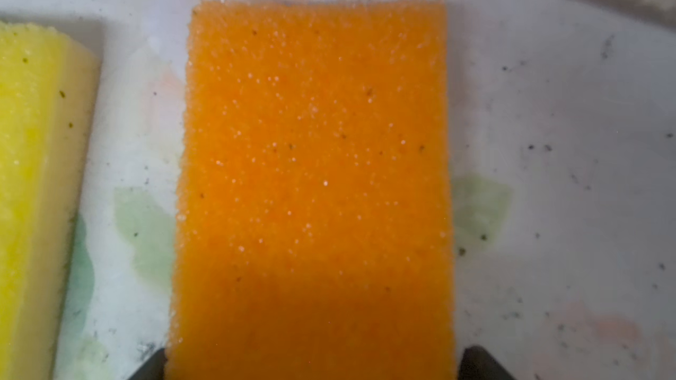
Looking down the gripper's axis, the fingertips are behind the lone orange sponge near (x=316, y=158) by 0.7 in.
From the hand camera's perspective, the lone orange sponge near (x=316, y=158) is offset from the gripper centerline by 1.9 in up.
